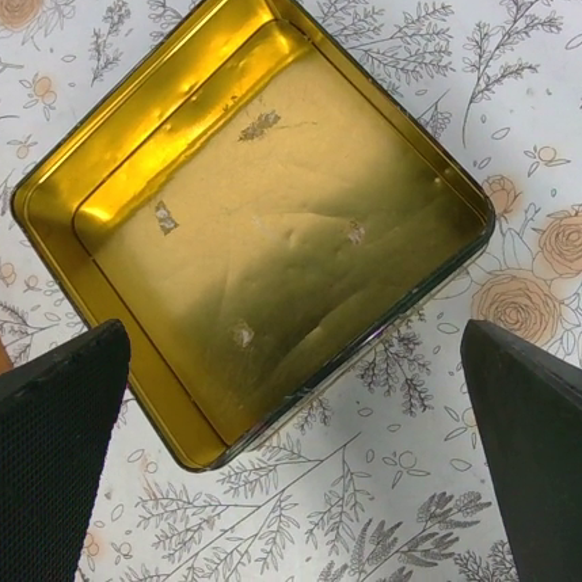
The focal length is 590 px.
The gold-lined tin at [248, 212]: left or right of the hand? left
How far ahead of your fingertips is the gold-lined tin, counting only the way the gripper faces? In centimetres, please. Just the number. 13.6
